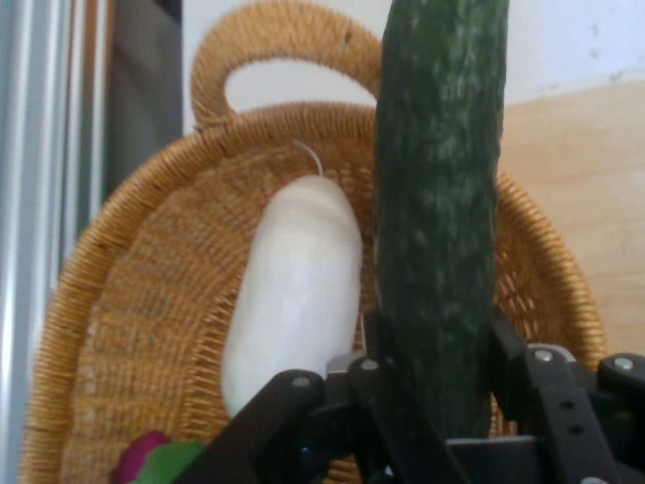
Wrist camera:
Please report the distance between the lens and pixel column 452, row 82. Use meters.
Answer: 0.145 m from the camera.
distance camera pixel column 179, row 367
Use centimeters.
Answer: It's about 34.7 cm away.
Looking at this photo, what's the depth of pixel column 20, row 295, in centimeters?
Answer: The camera is 45.8 cm from pixel column 20, row 295.
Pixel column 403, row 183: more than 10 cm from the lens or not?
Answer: Yes.
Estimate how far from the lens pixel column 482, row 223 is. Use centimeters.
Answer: Estimated at 15.4 cm.
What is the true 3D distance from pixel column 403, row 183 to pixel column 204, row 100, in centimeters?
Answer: Around 15.3 cm, point to point.
